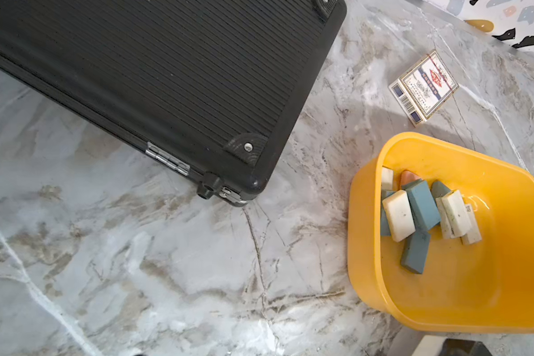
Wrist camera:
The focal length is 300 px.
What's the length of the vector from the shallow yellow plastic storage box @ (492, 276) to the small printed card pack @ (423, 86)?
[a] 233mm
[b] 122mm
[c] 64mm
[a]

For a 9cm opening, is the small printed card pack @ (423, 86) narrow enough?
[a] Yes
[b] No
[a]

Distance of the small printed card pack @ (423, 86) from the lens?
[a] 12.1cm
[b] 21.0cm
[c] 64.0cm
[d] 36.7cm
[d]

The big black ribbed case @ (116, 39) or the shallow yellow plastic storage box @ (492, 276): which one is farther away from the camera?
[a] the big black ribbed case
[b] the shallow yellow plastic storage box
[b]

